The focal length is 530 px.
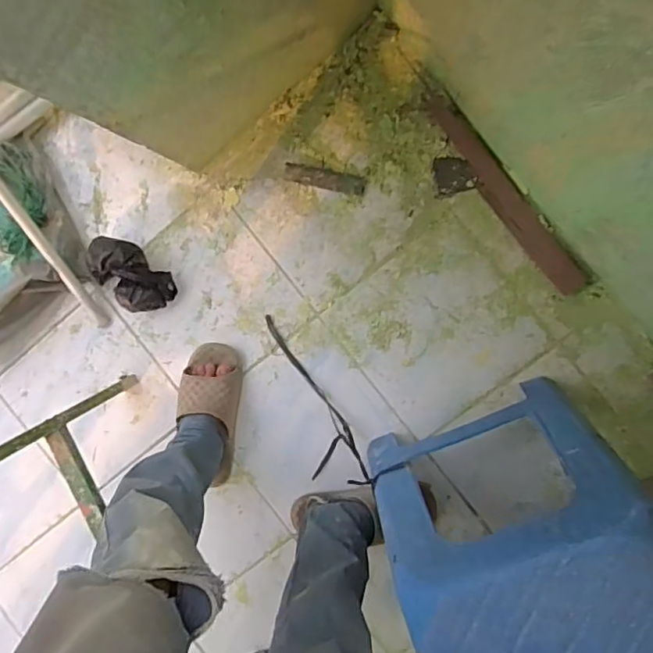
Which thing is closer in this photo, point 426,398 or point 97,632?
point 97,632

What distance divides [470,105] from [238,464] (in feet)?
2.464

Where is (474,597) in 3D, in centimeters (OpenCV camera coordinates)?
(14.9, 27.3, 53.5)

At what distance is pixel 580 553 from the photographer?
1.672 feet

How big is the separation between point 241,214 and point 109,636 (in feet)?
2.237

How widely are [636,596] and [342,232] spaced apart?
2.195ft

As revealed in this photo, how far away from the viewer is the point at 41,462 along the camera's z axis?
3.439 feet

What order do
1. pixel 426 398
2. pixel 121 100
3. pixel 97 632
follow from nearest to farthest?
1. pixel 97 632
2. pixel 121 100
3. pixel 426 398

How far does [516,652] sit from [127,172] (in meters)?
0.948

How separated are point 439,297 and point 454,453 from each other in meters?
0.293

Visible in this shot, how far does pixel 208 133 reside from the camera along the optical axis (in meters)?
0.894

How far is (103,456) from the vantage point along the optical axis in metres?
1.019

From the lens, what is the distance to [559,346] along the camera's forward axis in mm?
923

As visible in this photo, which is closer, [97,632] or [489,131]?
[97,632]

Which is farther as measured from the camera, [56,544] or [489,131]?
[56,544]

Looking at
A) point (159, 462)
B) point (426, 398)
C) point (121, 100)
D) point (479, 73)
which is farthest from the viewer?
point (426, 398)

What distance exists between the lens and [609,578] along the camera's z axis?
1.666 ft

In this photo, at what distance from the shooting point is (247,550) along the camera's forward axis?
1010 millimetres

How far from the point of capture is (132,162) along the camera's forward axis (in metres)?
0.983

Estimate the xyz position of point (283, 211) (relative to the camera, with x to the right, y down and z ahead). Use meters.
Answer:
(-0.076, -0.207, 0.956)

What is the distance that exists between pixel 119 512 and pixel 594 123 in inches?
29.36

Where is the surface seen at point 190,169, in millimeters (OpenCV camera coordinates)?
(-238, -274, 931)

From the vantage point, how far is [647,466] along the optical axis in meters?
0.919
